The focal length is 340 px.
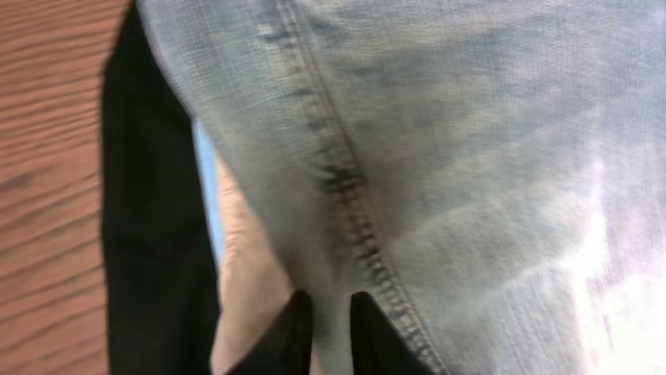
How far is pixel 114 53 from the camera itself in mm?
146

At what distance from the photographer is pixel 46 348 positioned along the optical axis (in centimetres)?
15.5

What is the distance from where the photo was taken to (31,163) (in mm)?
151

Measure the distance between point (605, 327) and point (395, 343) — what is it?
0.14 metres

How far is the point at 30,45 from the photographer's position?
5.87 inches

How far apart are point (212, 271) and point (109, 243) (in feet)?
0.15

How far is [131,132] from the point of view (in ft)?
0.48

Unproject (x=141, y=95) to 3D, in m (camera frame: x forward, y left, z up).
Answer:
(0.145, 0.082, 0.039)

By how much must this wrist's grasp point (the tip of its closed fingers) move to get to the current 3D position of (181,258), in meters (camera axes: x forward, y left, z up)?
(0.056, 0.066, 0.002)

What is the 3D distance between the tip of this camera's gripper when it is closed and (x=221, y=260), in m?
0.07

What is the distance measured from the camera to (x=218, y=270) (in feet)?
0.50

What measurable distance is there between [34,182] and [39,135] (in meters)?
0.02

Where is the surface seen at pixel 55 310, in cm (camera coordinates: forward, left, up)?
(15.5, 12.7, -5.8)

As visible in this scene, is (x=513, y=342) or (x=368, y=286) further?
(x=513, y=342)

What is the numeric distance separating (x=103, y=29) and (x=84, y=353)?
150 mm

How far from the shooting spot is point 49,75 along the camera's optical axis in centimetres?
15.0

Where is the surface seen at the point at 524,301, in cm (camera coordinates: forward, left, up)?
(14.1, -8.2, -4.9)

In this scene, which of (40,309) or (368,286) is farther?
(40,309)

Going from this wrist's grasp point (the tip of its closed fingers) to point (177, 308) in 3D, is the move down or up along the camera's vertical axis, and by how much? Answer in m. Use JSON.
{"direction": "down", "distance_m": 0.020}

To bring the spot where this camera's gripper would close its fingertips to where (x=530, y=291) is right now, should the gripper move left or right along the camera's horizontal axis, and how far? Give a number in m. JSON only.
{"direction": "right", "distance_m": 0.084}

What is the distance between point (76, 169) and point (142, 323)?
76 mm

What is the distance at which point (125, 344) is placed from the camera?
0.15 meters

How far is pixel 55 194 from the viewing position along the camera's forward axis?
0.501 feet
